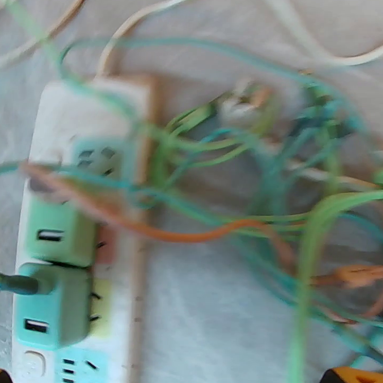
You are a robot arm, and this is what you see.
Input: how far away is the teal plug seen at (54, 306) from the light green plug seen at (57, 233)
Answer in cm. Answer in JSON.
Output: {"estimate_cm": 3.7}
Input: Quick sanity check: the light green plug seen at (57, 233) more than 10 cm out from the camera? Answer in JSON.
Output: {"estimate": true}
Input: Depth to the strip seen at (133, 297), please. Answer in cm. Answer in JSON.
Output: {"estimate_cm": 19.2}
